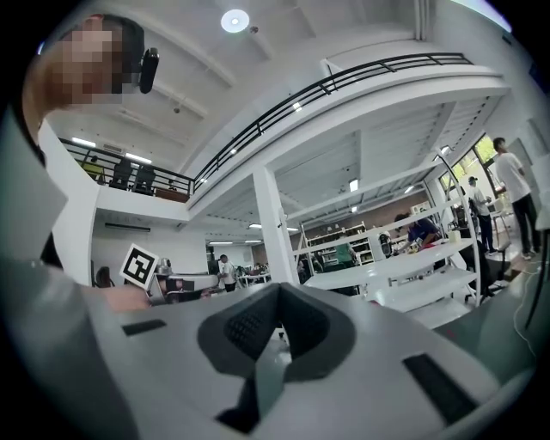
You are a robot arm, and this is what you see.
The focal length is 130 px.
Seen from the camera, point (380, 159) lies at a depth of 230 cm.
Between point (240, 133) and point (326, 193), the distance is 262 cm.
The distance separating point (169, 246) and point (380, 159) is roughly 602 cm.
Point (330, 278) appears at a camera distance of 141 cm.
Relative to the camera, point (169, 246) sits at a depth of 319 cm.
When point (240, 133) and point (326, 193) are compared by camera distance, the farther is point (326, 193).
Between point (214, 145) and point (317, 137), the lens is nearest to point (317, 137).
